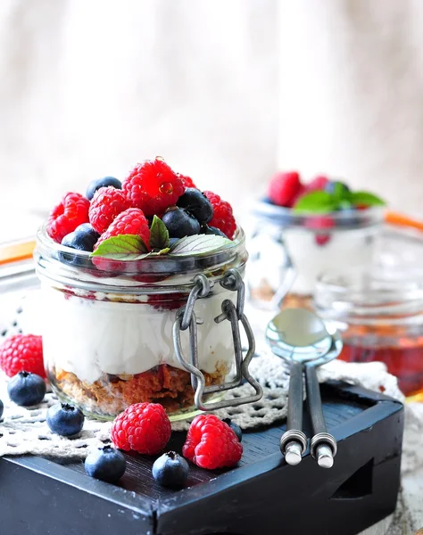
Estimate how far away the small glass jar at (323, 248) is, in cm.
80.8
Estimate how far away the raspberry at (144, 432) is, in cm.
51.1
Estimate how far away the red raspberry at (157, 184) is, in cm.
52.2
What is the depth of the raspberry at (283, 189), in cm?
85.0
